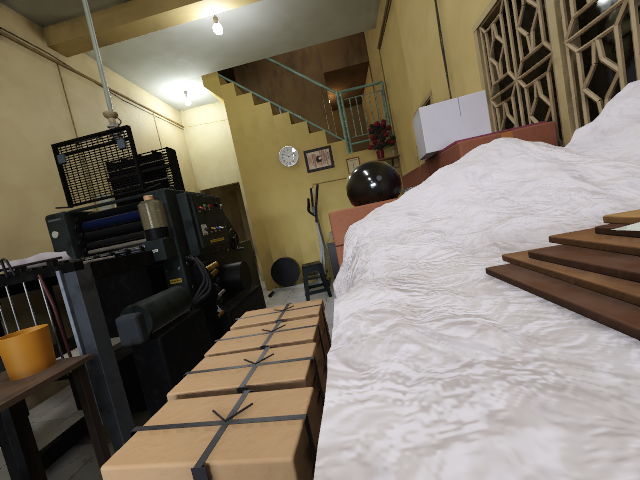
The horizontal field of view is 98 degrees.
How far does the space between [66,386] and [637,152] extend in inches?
154.42

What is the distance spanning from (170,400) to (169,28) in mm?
4308

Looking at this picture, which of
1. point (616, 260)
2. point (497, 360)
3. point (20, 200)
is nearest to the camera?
point (497, 360)

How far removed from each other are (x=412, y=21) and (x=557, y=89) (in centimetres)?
208.4

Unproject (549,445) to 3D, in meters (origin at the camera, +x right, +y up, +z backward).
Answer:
(0.094, -0.085, -0.115)

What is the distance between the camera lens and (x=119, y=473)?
40.2 centimetres

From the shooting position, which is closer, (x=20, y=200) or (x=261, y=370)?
(x=261, y=370)

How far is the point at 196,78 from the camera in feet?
14.829

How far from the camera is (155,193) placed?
1862 millimetres

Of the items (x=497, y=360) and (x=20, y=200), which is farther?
(x=20, y=200)

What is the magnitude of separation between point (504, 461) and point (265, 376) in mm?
524

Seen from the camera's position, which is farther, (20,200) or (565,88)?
(20,200)

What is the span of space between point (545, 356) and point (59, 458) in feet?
8.091

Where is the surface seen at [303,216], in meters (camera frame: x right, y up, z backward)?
(-0.269, 0.383, -4.558)

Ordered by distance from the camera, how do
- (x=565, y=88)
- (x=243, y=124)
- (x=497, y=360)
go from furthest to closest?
(x=243, y=124), (x=565, y=88), (x=497, y=360)

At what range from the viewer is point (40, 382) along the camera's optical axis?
1036 mm

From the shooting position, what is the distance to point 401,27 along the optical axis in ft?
9.932

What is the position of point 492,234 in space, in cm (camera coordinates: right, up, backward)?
(31.5, 1.0, -51.0)

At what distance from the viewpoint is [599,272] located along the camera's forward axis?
24.0 cm

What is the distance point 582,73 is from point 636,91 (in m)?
0.430

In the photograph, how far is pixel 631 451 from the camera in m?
0.103

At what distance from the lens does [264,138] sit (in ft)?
14.718

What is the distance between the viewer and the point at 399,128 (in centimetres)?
394.8
